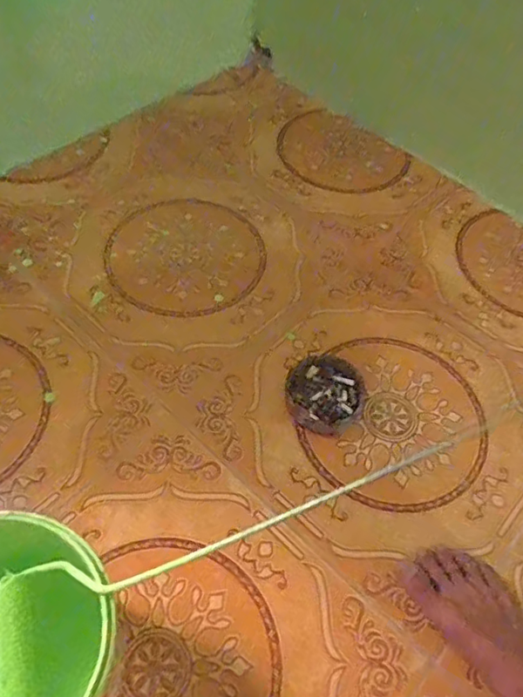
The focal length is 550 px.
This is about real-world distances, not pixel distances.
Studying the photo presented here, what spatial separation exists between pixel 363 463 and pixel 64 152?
77.1 centimetres

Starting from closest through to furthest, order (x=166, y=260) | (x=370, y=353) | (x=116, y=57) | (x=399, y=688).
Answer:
(x=399, y=688) < (x=370, y=353) < (x=166, y=260) < (x=116, y=57)

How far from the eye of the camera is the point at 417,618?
1.920ft

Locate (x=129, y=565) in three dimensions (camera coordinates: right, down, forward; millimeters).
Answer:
(-143, 234, 591)

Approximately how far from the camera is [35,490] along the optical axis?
0.636 meters

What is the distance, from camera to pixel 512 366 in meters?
0.782

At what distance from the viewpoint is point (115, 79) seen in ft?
3.537

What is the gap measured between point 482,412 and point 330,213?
43.1cm

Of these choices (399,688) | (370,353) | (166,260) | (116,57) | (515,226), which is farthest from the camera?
(116,57)

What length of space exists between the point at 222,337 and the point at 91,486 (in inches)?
10.55

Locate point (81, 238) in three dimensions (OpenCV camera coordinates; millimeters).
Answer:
(-290, -177, 879)

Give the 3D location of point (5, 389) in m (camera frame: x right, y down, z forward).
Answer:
(-0.333, 0.053, 0.710)

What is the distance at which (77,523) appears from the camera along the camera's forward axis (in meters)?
0.617

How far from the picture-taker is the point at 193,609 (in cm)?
57.7

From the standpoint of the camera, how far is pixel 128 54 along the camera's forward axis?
1.046 meters

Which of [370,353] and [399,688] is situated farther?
[370,353]

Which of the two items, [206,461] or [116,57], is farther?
[116,57]

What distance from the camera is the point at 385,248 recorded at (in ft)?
2.944

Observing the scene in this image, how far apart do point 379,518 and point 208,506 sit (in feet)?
0.661

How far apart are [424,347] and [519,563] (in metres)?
0.303

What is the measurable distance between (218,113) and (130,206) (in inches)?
12.63

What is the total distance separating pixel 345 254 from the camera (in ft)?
2.868

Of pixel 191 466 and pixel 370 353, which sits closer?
pixel 191 466
